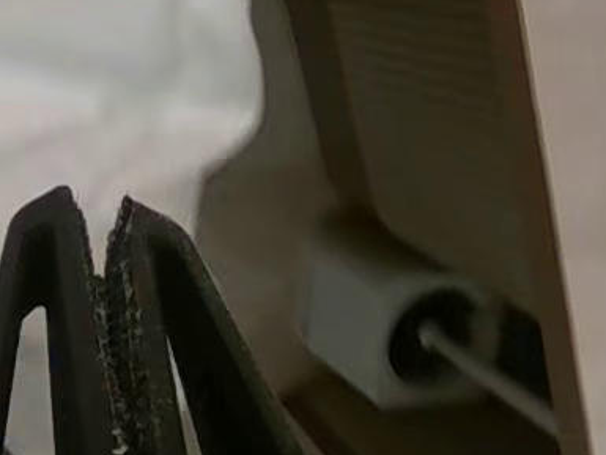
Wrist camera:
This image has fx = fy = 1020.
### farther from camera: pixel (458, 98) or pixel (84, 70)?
pixel (458, 98)

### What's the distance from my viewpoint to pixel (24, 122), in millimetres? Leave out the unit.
237

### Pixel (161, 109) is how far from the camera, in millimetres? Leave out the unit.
279

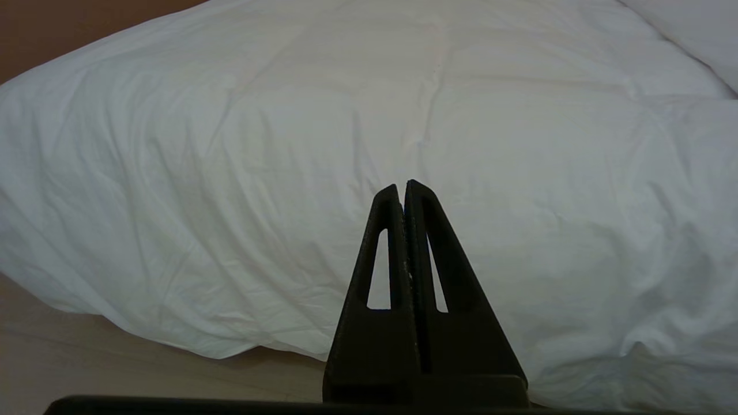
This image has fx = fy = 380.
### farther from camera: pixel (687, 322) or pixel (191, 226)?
pixel (191, 226)

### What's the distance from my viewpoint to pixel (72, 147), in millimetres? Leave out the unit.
563

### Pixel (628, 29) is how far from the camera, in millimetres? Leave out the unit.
808

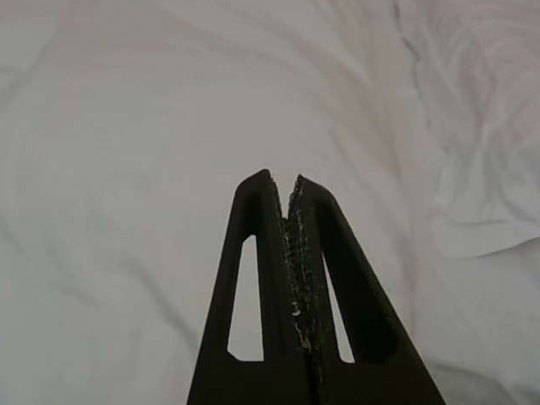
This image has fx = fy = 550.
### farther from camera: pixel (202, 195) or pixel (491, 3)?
pixel (491, 3)

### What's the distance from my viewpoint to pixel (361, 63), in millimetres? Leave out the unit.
578

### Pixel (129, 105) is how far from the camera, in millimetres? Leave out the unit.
469

